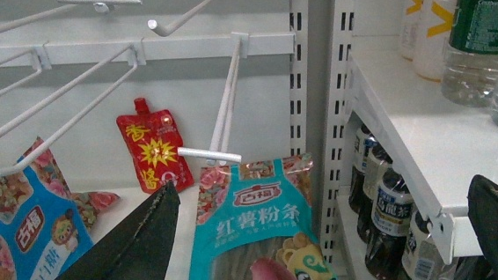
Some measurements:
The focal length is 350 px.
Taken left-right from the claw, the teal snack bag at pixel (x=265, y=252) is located 40 millimetres left.
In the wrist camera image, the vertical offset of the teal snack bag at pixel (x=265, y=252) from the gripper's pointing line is 306 millimetres down.
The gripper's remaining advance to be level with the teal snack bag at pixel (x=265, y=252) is 226 millimetres.
